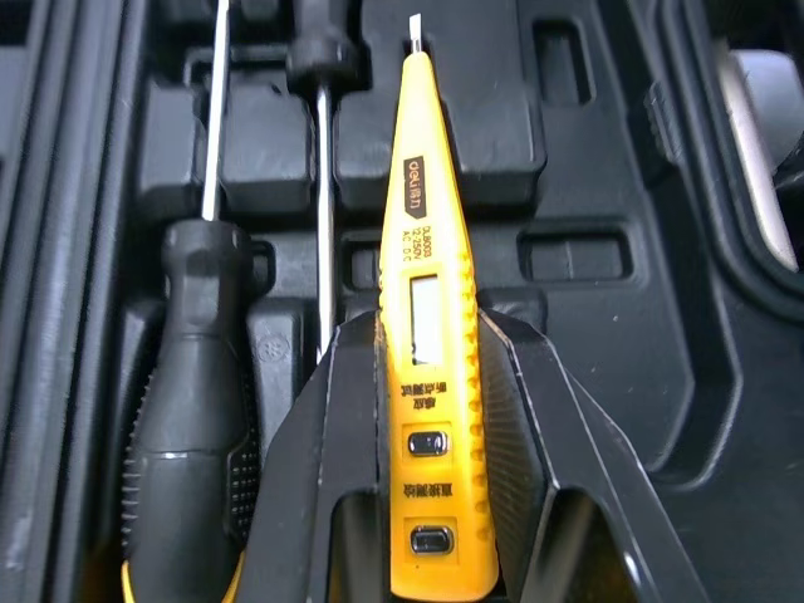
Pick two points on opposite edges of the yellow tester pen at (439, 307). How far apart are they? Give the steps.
Physical span ≈ 1.8 cm
Endpoints: (380, 310), (476, 306)
Span in the image = √((476 − 380)² + (310 − 306)²) = 96 px
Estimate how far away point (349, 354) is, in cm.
7.9
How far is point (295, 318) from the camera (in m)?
0.105
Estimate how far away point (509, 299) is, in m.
0.108
